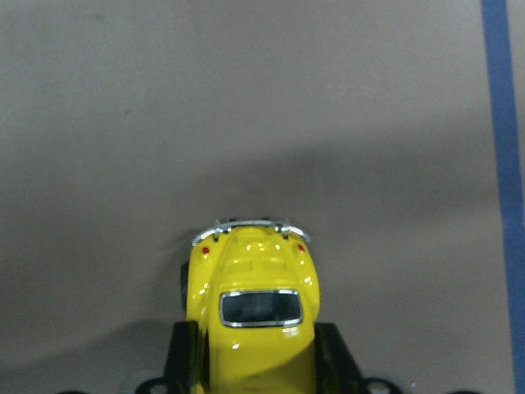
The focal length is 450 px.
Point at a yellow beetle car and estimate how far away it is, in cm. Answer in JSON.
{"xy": [248, 279], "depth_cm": 14.3}
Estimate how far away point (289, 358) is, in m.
0.136
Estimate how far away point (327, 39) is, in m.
0.164
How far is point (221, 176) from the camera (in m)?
0.169
